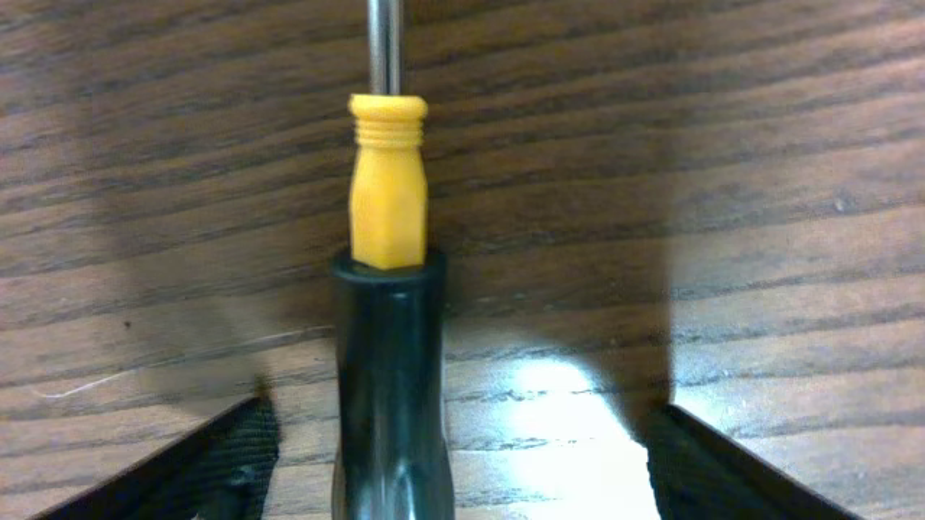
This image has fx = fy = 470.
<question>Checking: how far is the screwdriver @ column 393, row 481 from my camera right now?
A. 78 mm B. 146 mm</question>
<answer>A. 78 mm</answer>
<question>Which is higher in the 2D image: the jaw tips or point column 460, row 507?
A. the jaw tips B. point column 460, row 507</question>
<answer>A. the jaw tips</answer>
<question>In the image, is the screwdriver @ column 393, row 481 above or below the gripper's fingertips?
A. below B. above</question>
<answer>A. below</answer>
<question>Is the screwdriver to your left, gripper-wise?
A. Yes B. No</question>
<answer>A. Yes</answer>
